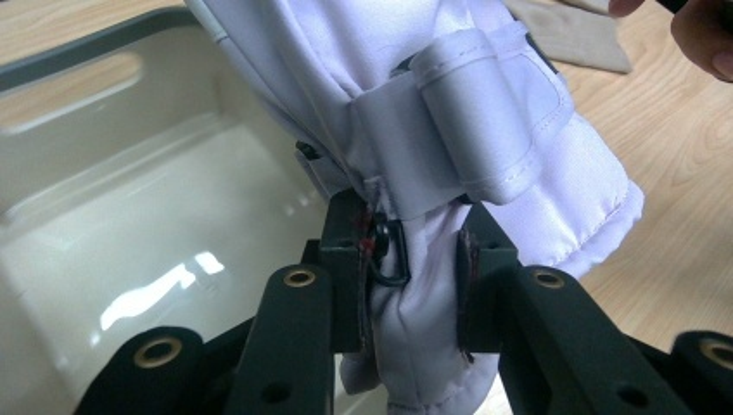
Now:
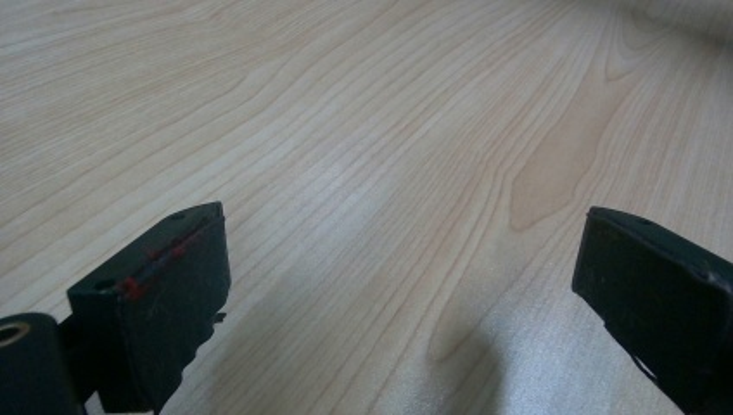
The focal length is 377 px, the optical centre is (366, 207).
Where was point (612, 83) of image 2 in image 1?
[677, 183]
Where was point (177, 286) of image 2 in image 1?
on the gripper
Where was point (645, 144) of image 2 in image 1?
[683, 226]
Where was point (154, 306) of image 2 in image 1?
on the gripper
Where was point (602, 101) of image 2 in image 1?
[667, 194]
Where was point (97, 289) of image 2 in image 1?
on the gripper
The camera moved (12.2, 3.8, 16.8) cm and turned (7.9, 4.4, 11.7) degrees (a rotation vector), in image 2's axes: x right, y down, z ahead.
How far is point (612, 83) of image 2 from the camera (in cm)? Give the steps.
Same point in image 1: (677, 183)
Lens distortion: small
With the camera's turn undone = (677, 183) rotated by (-7.9, -4.4, -11.7) degrees = (623, 179)
Shift in y = 179 − 83 = 96 px
Pixels from centre = 179 − 207 = -28 px
Depth = (focal length × move down − pixels from centre × move ahead) ÷ shift = (377 × 3.8 − (-28) × 16.8) ÷ 96 = (1432.6 − (-470.4)) ÷ 96 = 1903 ÷ 96 = 19.8 cm
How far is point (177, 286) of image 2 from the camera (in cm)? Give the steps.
Same point in image 1: it moves with the camera, so can't triangulate
Depth by eye ≈ 6.7 cm
